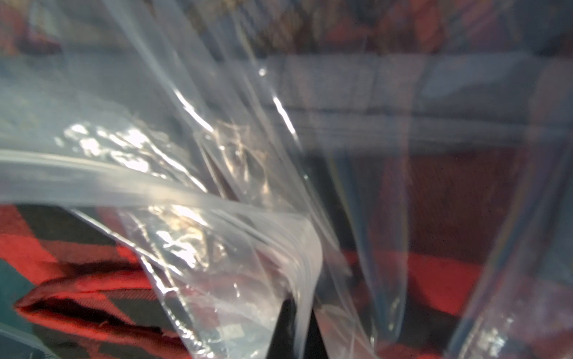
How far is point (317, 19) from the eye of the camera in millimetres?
66

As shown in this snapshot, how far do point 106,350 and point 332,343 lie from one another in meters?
0.137

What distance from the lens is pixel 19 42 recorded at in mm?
76

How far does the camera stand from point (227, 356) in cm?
13.1

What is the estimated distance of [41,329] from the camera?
0.148 m

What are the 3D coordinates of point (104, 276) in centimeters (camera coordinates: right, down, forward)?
(-9.1, 4.6, 12.3)

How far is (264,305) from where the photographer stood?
0.118 metres

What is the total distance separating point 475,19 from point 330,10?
0.036 m

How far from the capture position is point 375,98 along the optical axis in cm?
6.9

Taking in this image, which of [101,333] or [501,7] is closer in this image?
[501,7]

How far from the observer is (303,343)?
71 millimetres

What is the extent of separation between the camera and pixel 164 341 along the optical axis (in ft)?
0.465

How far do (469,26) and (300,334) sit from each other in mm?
91

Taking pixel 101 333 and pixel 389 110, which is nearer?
pixel 389 110

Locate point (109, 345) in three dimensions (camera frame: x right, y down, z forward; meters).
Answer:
(-0.106, 0.093, 0.146)

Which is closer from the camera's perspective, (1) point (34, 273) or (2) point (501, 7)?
(2) point (501, 7)

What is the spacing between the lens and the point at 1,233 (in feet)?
0.400

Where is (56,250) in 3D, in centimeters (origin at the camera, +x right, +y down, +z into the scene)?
(-11.3, 3.3, 12.1)

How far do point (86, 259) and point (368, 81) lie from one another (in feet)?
0.480

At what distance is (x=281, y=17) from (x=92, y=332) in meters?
0.179

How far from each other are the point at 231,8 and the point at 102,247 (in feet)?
0.371
